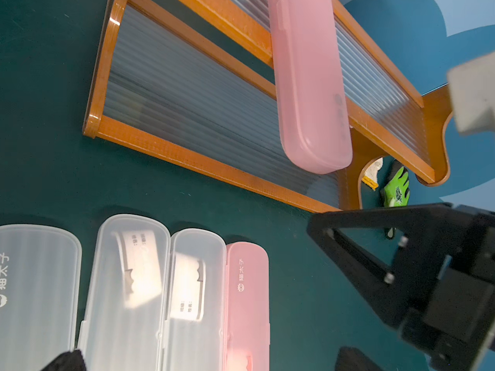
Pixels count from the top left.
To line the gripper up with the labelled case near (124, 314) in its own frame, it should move 8.2 cm to the left and 11.1 cm down.
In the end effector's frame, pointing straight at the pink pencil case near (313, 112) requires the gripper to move up.
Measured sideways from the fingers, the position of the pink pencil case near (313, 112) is 7.0 cm to the right.
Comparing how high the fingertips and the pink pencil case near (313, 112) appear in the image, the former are lower.
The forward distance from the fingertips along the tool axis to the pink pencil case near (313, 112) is 12.5 cm.
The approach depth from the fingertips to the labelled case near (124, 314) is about 10.9 cm.
